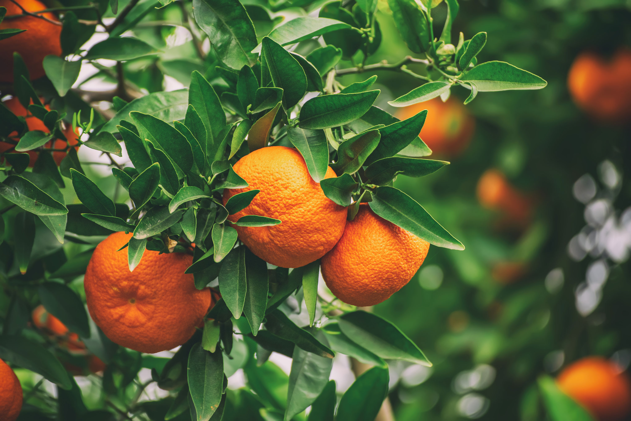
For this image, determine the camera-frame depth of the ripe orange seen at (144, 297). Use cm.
38.2
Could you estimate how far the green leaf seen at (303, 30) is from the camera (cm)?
39.2
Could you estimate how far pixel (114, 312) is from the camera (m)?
0.386
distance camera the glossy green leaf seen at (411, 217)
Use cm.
36.3
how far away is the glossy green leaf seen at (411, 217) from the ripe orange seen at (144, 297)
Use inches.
6.4
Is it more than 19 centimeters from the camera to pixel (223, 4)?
Yes.
